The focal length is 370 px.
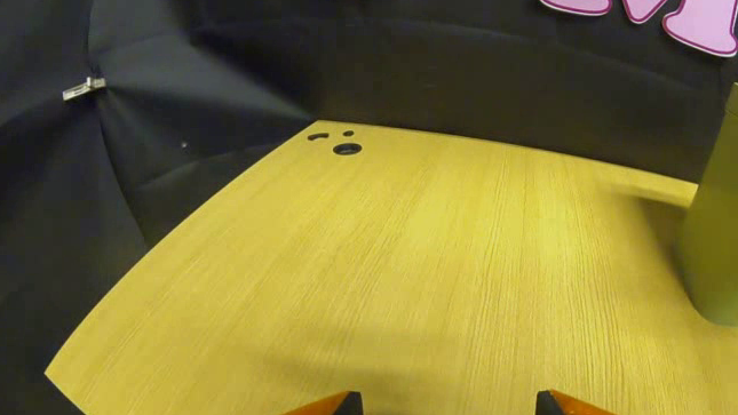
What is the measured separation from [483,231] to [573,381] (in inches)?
9.71

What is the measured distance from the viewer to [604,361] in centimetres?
26.4

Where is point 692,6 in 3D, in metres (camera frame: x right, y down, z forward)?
(0.471, -0.393, 0.318)

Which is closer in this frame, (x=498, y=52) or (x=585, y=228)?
(x=585, y=228)

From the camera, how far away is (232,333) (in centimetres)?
33.6

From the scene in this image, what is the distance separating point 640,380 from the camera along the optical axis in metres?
0.236

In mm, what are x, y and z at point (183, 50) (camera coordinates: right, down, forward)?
(-410, -375, 640)

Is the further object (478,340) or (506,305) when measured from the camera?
(506,305)

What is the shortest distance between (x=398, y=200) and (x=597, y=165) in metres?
0.410

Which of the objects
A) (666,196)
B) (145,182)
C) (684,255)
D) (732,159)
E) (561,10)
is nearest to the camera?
(732,159)

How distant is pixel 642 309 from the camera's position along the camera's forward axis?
0.312 m

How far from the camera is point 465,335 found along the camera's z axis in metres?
0.315

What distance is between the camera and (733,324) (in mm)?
254

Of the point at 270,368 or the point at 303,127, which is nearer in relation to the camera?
the point at 270,368

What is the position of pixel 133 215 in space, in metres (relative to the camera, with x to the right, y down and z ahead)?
(-0.531, 0.006, 0.695)

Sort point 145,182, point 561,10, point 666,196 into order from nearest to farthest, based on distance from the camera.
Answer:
point 561,10 → point 666,196 → point 145,182

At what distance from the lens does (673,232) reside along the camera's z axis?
420 mm

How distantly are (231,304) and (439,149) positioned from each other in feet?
1.550

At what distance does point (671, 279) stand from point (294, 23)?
2.514 ft

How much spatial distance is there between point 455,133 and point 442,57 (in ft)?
0.558

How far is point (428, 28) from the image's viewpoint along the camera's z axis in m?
0.536

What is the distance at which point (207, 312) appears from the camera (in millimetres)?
360

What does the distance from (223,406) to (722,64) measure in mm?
857
